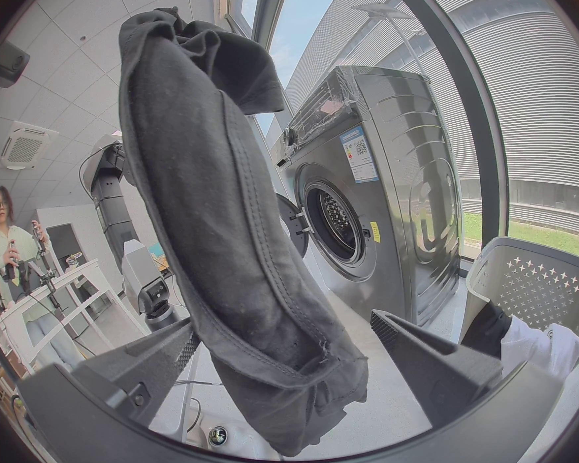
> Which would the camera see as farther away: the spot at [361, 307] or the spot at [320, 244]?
The spot at [320, 244].
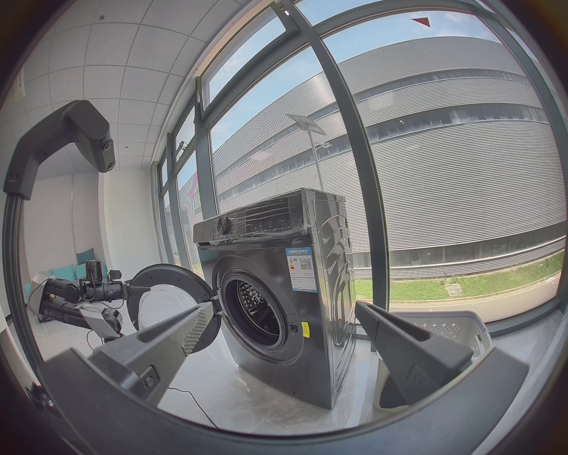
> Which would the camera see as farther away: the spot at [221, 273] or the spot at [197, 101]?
The spot at [197, 101].
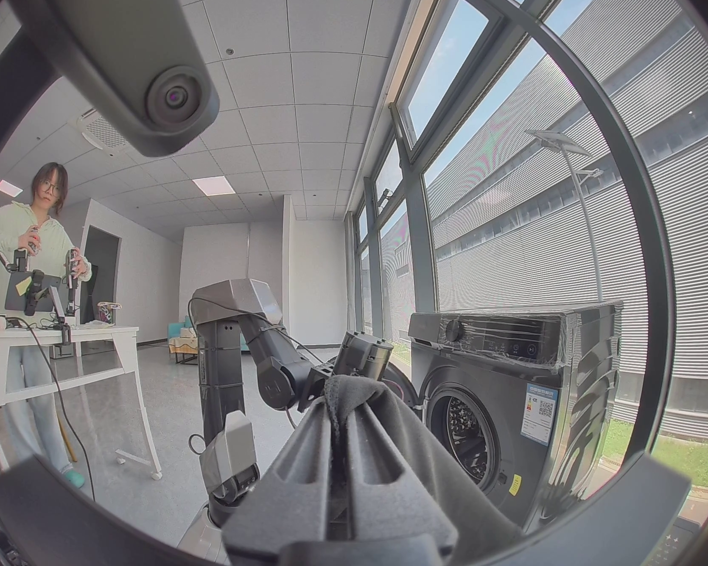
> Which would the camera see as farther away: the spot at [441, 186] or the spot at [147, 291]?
The spot at [147, 291].
